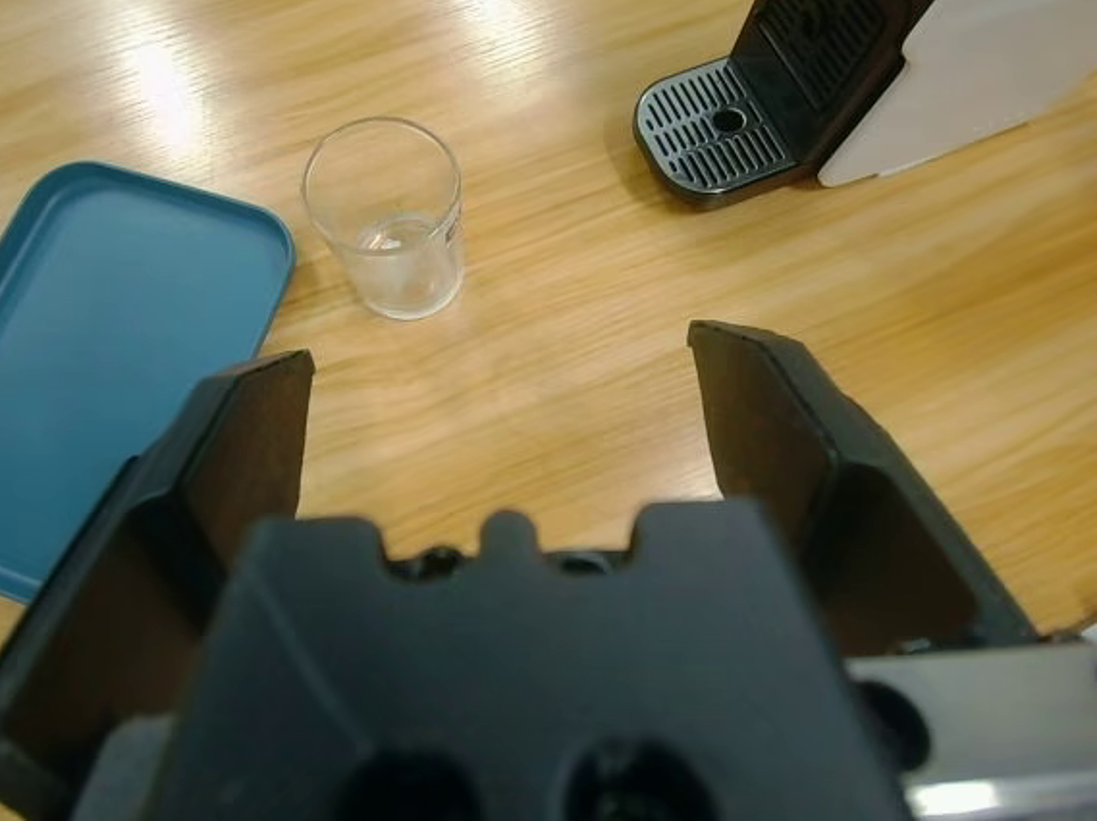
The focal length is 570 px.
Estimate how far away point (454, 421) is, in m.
0.317
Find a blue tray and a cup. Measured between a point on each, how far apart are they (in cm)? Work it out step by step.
Blue tray: pixel (126, 286), depth ≈ 33.5 cm
Cup: pixel (384, 184), depth ≈ 33.4 cm
Gap in the image plane ≈ 16.3 cm
Depth gap = 33.5 - 33.4 = 0.1 cm
Total distance = sqrt(gap in the image plane^2 + depth gap^2) = sqrt(16.3^2 + 0.1^2) = 16.3 cm
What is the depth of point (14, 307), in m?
0.332
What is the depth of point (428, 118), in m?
0.367
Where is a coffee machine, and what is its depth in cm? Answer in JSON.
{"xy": [914, 26], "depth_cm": 23.4}
